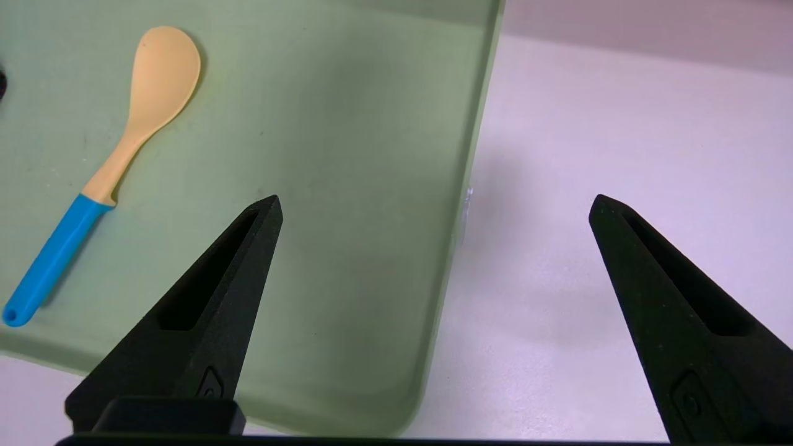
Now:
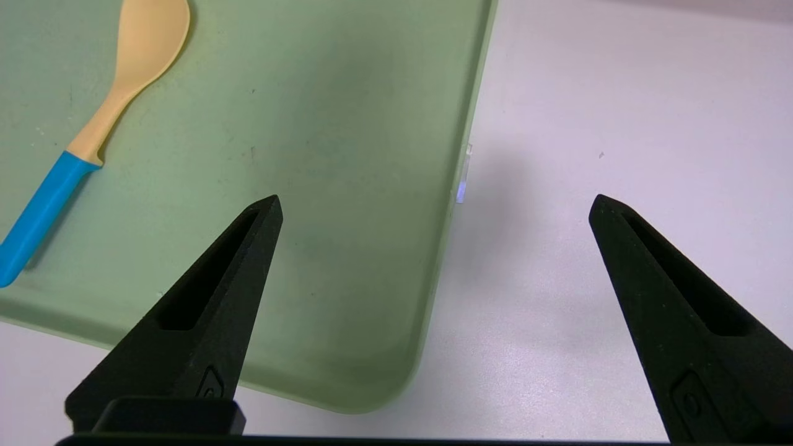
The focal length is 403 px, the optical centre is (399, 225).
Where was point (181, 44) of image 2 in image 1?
[192, 89]
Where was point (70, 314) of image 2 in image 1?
[84, 350]
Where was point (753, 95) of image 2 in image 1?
[738, 136]
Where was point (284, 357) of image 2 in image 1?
[293, 391]
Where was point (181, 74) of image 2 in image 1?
[192, 117]
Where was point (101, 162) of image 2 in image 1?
[114, 203]
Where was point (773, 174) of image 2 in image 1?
[760, 211]
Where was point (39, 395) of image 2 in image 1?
[53, 430]
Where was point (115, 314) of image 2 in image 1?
hidden
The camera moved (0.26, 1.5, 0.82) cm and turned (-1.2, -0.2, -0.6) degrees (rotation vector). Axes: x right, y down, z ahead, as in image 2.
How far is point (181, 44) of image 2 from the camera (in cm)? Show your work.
Match in image 1: (192, 89)
Lens distortion: small
Without the rotation = (192, 89) rotated by (1.2, 0.2, 0.6) degrees = (194, 78)
Disparity in y = 78 − 44 = 34 px
Pixels from centre = 78 − 225 = -147 px
Depth = (focal length × move down − pixels from centre × move ahead) ÷ disparity = (403 × 1.5 − (-147) × 0.82) ÷ 34 = (604.5 − (-120.54)) ÷ 34 = 725.04 ÷ 34 = 21.3 cm
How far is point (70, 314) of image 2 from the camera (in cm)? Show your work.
Match in image 1: (84, 350)
Lens distortion: small
Without the rotation = (84, 350) rotated by (1.2, 0.2, 0.6) degrees = (87, 337)
Disparity in y = 337 − 314 = 23 px
Pixels from centre = 337 − 225 = 112 px
Depth = (focal length × move down − pixels from centre × move ahead) ÷ disparity = (403 × 1.5 − 112 × 0.82) ÷ 23 = (604.5 − 91.84) ÷ 23 = 512.66 ÷ 23 = 22.3 cm
